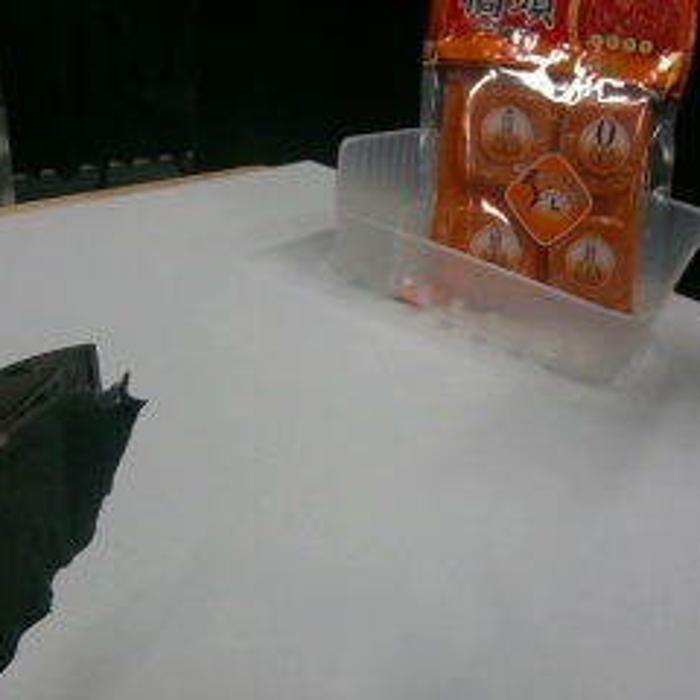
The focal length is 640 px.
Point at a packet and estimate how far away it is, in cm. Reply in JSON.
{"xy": [552, 74], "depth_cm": 39.3}
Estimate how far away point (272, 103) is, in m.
1.515
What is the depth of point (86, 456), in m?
0.083
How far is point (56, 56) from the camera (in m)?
2.176
